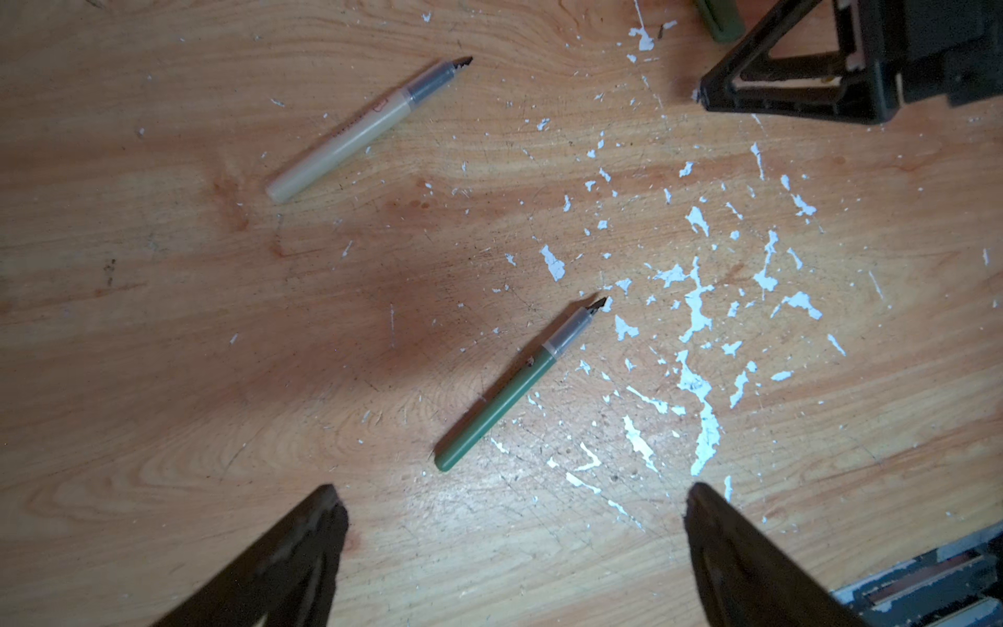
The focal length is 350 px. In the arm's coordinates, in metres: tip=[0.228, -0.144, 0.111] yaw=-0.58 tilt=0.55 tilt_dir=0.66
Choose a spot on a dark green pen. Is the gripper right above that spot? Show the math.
Dark green pen: at (510, 390)
Going straight down, the gripper lands at: (473, 412)
Gap right in the image ≈ 0.019 m
Gap up in the image ≈ 0.011 m
Image right, in the arm's axes = (cos(yaw), sin(yaw)) = (cos(-0.58), sin(-0.58)) = (0.836, -0.548)
Image up, in the arm's axes = (-sin(yaw), cos(yaw)) = (0.548, 0.836)
Move = gap right × image right + gap up × image up = 0.019 × (0.836, -0.548) + 0.011 × (0.548, 0.836) = (0.022, -0.001) m
New position = tip + move = (0.228, -0.144) + (0.022, -0.001) = (0.250, -0.145) m
Length of the move = √(0.022² + (-0.001)²) = 0.022 m
Lined up (within 0.02 m)? 0.022 ≥ 0.02, so no
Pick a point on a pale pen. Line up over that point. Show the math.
Pale pen: at (353, 137)
Going straight down, the gripper lands at: (473, 412)
Gap right in the image ≈ -0.060 m
Gap up in the image ≈ 0.130 m
Image right, in the arm's axes = (cos(yaw), sin(yaw)) = (cos(-0.58), sin(-0.58)) = (0.836, -0.548)
Image up, in the arm's axes = (-sin(yaw), cos(yaw)) = (0.548, 0.836)
Move = gap right × image right + gap up × image up = -0.060 × (0.836, -0.548) + 0.130 × (0.548, 0.836) = (0.021, 0.142) m
New position = tip + move = (0.228, -0.144) + (0.021, 0.142) = (0.249, -0.002) m
Length of the move = √(0.021² + 0.142²) = 0.144 m
Lined up already (within 0.02 m)? 0.144 ≥ 0.02, so no
